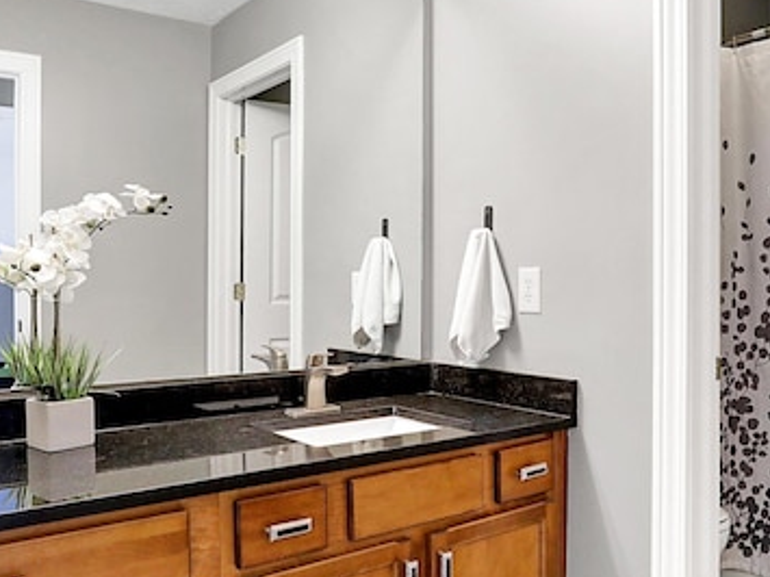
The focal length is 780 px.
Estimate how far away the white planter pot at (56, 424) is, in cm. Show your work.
Opposite edges: (25, 424), (95, 424)
Physical span ≈ 14.8 cm
Apparent span = 95 - 25 = 70 px
Depth = focal length * physical span / apparent span = 780 * 14.8 / 70 = 164.9 cm
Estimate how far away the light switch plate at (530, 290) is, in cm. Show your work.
Opposite edges: (529, 266), (529, 314)
Physical span ≈ 13.4 cm
Apparent span = 314 - 266 = 48 px
Depth = focal length * physical span / apparent span = 780 * 13.4 / 48 = 217.8 cm
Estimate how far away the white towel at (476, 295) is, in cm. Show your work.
Opposite edges: (489, 228), (465, 364)
Physical span ≈ 39.7 cm
Apparent span = sqrt((489 - 465)^2 + (364 - 228)^2) = 138 px
Depth = focal length * physical span / apparent span = 780 * 39.7 / 138 = 224.4 cm
